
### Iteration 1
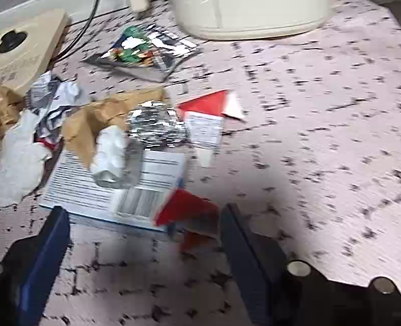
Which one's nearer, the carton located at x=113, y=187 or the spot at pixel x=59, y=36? carton located at x=113, y=187

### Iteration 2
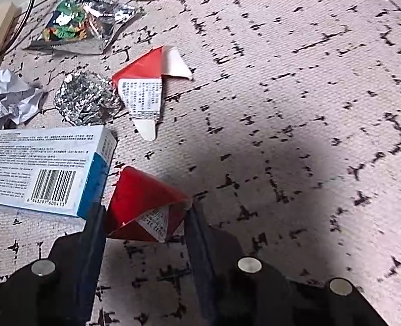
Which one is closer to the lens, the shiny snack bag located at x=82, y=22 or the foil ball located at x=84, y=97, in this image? foil ball
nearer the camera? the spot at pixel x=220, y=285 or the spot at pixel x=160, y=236 spot at pixel x=220, y=285
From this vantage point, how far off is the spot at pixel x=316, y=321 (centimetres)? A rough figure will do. 7
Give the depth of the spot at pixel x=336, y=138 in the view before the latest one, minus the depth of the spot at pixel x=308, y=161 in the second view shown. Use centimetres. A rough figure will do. 7
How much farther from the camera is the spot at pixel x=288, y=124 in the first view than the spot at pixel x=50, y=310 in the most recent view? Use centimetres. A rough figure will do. 20
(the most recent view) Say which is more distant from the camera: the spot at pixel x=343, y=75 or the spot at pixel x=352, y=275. spot at pixel x=343, y=75
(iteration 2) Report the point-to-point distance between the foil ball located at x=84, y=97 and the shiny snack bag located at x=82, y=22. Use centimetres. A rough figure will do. 12
